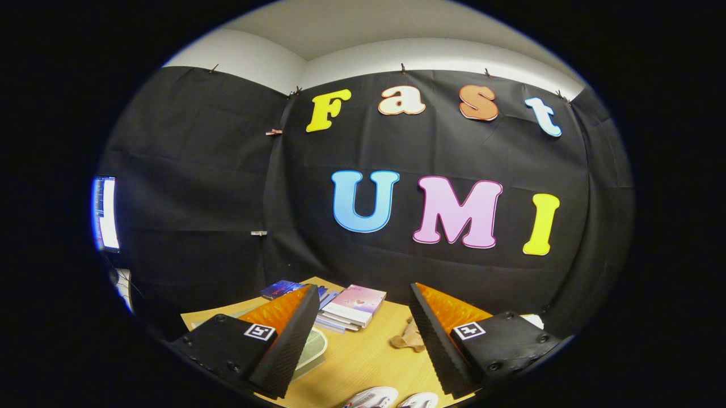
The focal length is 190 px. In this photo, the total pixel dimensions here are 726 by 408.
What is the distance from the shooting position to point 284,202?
1.058 metres

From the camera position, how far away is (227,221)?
0.833 metres

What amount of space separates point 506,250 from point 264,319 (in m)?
0.816

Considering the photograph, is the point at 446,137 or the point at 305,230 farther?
the point at 305,230

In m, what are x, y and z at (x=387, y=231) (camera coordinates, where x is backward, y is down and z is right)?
(-0.804, 0.101, 0.086)

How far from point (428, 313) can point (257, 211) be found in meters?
1.172

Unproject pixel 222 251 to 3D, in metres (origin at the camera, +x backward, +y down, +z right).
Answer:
(-0.773, 0.253, -0.807)

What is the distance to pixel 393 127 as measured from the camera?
31.03 inches

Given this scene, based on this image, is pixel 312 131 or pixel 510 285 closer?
pixel 510 285

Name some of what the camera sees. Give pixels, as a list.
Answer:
- lit screen (105,213)
- wooden table (363,362)

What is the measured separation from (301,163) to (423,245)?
84.0cm

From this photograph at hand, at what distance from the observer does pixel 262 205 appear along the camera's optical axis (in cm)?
104.6

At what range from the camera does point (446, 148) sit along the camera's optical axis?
69.5 centimetres

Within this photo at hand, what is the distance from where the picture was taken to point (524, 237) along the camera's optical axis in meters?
0.556

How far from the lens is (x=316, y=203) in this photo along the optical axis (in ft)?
3.174

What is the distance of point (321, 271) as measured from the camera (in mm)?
969

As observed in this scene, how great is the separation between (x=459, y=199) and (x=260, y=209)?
1.099 m

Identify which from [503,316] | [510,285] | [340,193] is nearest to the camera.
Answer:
[503,316]
